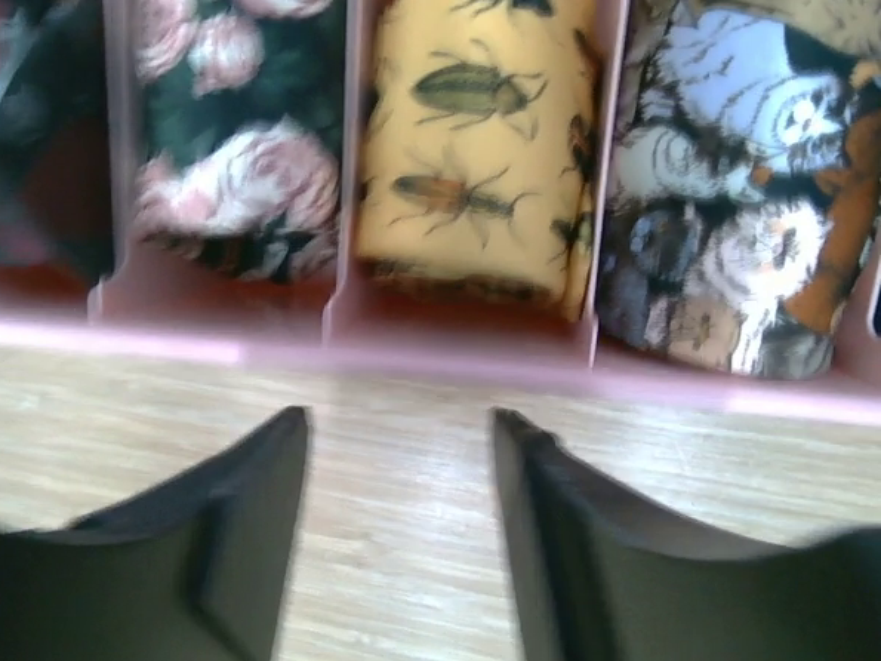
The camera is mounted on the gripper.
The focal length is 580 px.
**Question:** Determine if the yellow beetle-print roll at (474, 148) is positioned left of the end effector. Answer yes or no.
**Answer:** No.

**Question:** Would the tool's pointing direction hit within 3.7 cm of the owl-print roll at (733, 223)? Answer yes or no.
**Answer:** No.

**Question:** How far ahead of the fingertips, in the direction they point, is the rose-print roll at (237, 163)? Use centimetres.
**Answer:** 3 cm in the pointing direction.

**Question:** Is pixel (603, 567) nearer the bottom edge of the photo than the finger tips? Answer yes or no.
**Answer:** Yes.

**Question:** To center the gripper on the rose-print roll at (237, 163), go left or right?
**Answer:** Should be left.

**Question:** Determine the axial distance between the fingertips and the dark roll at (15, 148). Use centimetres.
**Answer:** Something like 4 cm.

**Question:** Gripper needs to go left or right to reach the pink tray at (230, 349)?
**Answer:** The answer is left.

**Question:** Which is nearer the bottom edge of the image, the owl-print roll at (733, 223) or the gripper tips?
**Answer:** The gripper tips are closer to the bottom edge than the owl-print roll at (733, 223).

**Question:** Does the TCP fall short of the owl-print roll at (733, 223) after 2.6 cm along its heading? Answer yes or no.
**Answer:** No.

